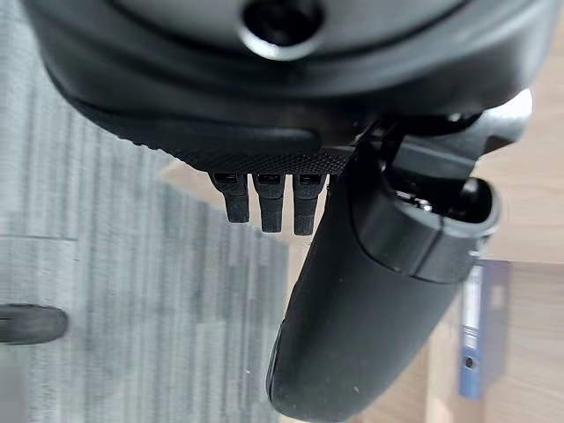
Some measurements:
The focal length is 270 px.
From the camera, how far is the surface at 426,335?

Approx. 71 mm

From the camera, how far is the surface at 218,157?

Approx. 77 mm

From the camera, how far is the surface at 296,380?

Approx. 85 mm

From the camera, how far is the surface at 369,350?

Approx. 72 mm

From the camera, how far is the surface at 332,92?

Approx. 51 mm

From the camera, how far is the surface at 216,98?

Approx. 51 mm

